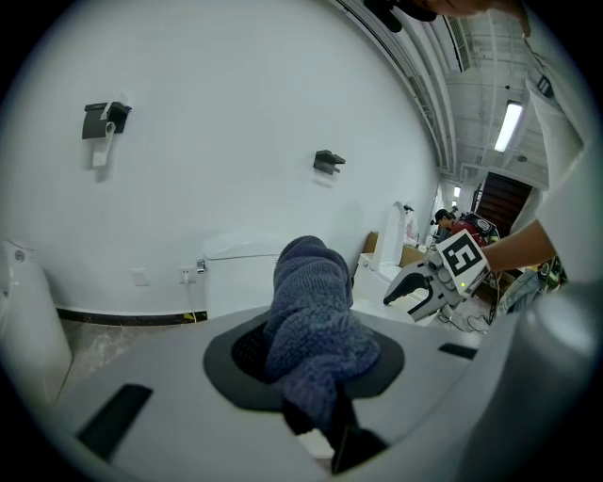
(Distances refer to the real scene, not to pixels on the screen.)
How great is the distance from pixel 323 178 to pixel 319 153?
0.528 feet

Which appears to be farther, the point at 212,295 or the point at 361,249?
the point at 361,249

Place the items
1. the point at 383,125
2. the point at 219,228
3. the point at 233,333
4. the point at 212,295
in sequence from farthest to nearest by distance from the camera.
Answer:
the point at 383,125, the point at 219,228, the point at 212,295, the point at 233,333

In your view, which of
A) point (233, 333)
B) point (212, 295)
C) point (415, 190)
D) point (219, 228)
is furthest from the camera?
point (415, 190)

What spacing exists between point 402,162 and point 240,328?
2082mm

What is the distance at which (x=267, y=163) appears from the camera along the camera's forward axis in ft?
2.107

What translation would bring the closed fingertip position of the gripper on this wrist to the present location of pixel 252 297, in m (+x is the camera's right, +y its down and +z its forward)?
(-0.182, 0.162, 0.368)

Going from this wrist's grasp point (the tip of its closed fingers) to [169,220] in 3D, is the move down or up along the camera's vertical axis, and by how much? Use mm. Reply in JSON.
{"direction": "up", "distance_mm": 131}

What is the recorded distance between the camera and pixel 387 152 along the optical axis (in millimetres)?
1154

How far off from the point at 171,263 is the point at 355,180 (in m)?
1.290

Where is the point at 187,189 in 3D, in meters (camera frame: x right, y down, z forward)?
(-0.479, -0.208, 0.491)

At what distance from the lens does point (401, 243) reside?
3.534 feet

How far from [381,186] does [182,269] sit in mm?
1682

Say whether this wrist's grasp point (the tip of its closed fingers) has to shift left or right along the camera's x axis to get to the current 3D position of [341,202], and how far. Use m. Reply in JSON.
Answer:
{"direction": "right", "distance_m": 0.293}

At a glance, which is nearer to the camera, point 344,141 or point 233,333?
point 233,333

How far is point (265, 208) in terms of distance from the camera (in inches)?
28.36

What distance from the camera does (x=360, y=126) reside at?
0.867 metres

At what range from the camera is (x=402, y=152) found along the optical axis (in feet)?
4.388

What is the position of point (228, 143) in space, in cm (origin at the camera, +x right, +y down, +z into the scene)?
(-31.8, -41.8, 51.3)

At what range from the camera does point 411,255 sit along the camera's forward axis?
104.0cm

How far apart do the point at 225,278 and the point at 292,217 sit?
1.725ft

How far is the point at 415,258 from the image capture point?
1005 millimetres

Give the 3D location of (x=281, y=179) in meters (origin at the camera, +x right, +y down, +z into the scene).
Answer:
(-0.105, -0.314, 0.713)

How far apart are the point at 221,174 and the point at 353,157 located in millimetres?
893

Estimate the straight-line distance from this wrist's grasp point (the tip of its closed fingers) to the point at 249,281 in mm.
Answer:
411

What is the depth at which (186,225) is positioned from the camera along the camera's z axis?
0.532 m

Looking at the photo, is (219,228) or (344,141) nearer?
(219,228)
